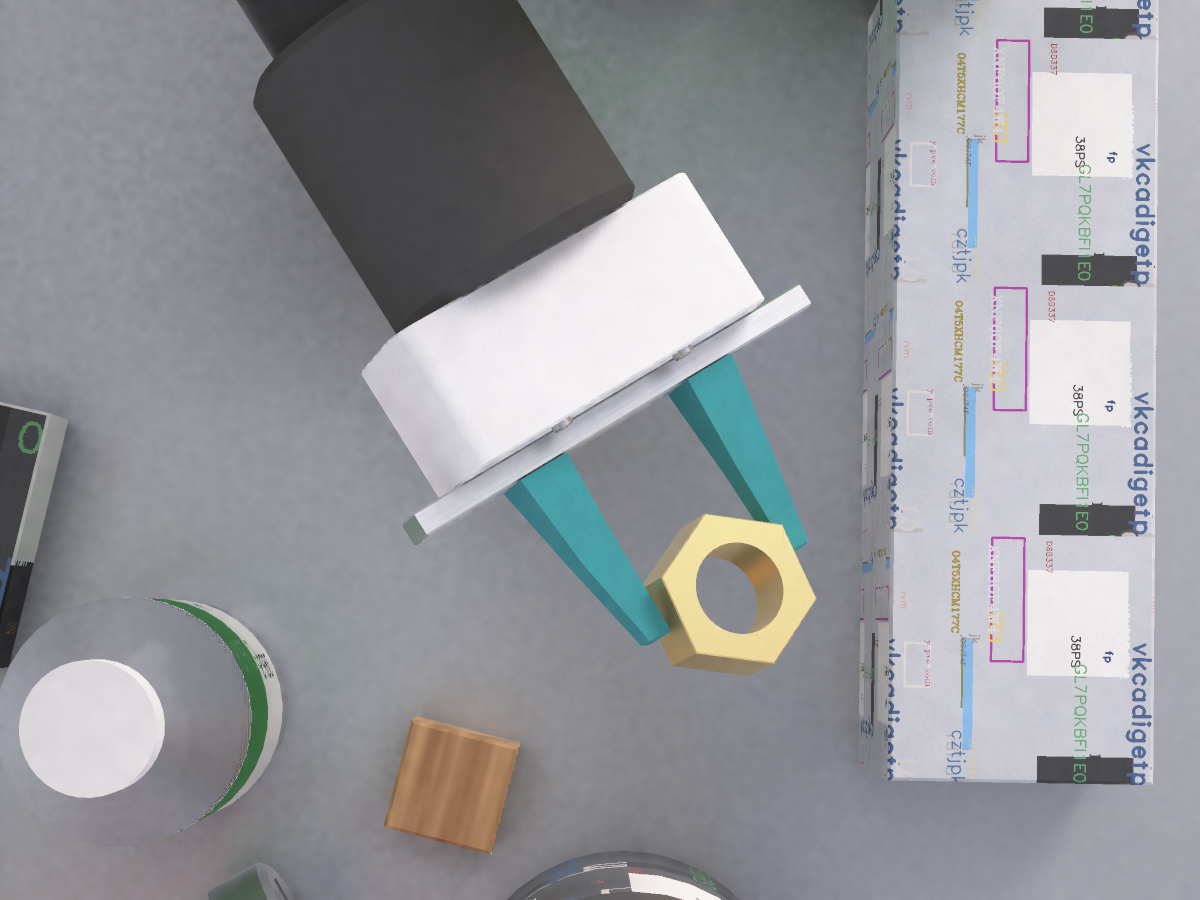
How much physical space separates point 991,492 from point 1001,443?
0.040ft

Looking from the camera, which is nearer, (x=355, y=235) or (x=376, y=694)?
(x=355, y=235)

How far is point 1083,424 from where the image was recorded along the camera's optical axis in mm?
709

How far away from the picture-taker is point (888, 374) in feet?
2.362

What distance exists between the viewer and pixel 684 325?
649mm

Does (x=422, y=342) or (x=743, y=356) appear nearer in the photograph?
(x=422, y=342)

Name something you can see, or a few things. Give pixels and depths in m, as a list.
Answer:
- nut [768, 578]: 0.658 m

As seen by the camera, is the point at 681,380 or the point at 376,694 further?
the point at 376,694

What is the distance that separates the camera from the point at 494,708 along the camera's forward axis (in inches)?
30.71

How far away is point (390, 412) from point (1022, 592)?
6.51 inches

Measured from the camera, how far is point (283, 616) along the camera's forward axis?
30.75 inches

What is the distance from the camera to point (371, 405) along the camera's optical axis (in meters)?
0.785

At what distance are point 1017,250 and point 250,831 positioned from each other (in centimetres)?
25.6

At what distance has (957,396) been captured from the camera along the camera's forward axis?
71.0 centimetres

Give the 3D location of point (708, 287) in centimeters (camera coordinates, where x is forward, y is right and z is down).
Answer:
(65.3, 2.4, -3.7)

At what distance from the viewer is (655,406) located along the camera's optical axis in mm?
785

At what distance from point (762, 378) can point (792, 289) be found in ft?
0.375

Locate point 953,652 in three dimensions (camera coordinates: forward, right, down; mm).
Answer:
(706, 86, 49)
